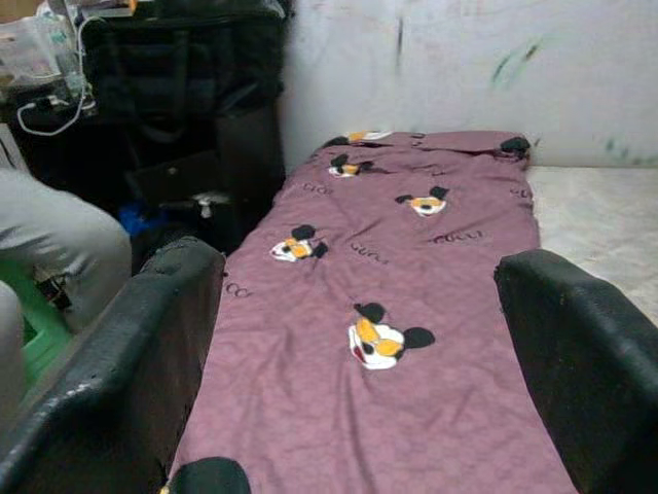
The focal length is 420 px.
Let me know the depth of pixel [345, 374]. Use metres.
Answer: Depth: 0.583 metres.
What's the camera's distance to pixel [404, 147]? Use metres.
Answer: About 1.215 metres.
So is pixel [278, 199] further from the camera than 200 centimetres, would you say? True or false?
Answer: False
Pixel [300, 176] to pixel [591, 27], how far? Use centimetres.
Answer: That's roughly 82.6 centimetres.
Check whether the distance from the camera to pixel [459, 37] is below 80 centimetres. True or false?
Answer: False
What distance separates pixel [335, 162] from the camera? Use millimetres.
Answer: Its depth is about 1220 millimetres.
